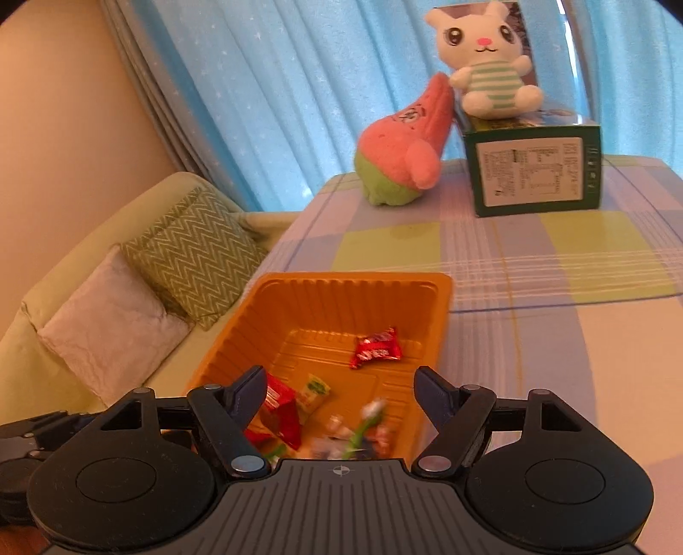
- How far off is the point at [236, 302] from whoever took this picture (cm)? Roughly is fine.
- 108 centimetres.
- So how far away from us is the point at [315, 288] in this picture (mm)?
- 329 millimetres.
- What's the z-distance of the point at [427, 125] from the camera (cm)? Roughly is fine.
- 45 centimetres.
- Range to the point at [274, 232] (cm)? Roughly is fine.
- 113 centimetres.
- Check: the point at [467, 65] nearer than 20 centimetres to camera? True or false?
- False.
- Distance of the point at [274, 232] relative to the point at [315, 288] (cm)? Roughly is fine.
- 86 centimetres.
